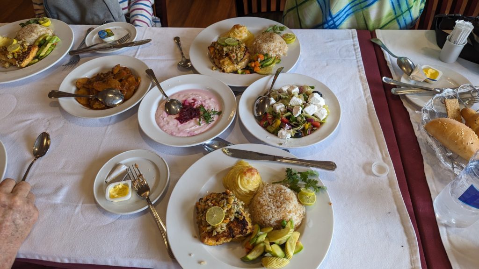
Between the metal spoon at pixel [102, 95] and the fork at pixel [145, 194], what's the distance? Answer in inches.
11.6 inches
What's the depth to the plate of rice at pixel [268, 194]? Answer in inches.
27.3 inches
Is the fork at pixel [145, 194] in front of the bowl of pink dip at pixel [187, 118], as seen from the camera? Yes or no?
yes
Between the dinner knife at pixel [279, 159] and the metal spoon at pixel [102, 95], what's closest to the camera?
the dinner knife
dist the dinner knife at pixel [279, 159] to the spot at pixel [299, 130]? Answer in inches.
3.6 inches
